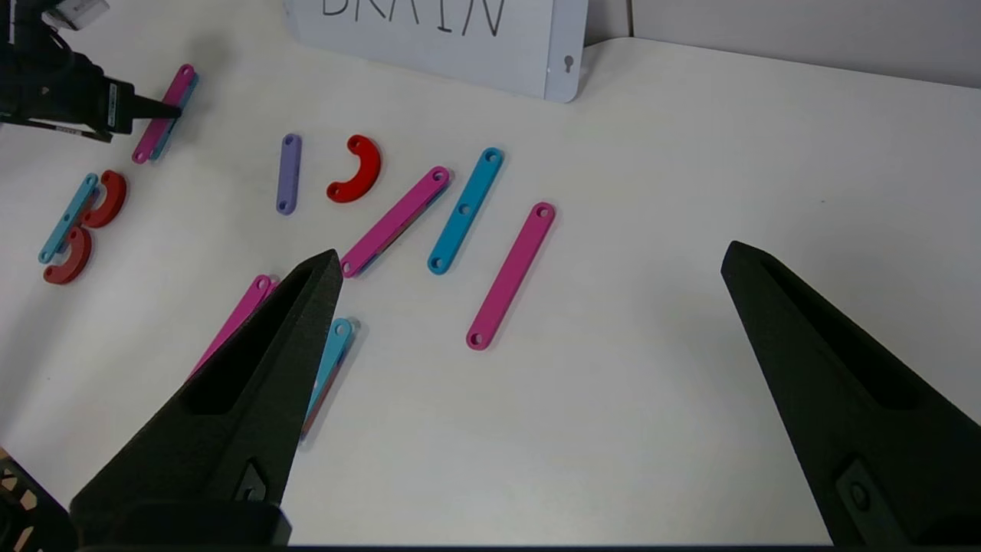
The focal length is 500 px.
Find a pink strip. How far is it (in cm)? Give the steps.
Location: (536, 227)
Edges: (473, 349), (548, 203)
Apparent size = sqrt((548 - 473)**2 + (349 - 203)**2) = 164 px
Actual size ~ 13.1 cm
Depth = focal length * actual size / apparent size = 500 * 13.1 / 164 = 39.9 cm
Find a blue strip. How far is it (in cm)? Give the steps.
Location: (492, 158)
Edges: (434, 273), (497, 148)
Apparent size = sqrt((497 - 434)**2 + (273 - 148)**2) = 140 px
Actual size ~ 11.9 cm
Depth = focal length * actual size / apparent size = 500 * 11.9 / 140 = 42.5 cm
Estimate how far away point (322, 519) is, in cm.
39.3
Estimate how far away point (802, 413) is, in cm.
10.7
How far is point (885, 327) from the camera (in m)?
0.31
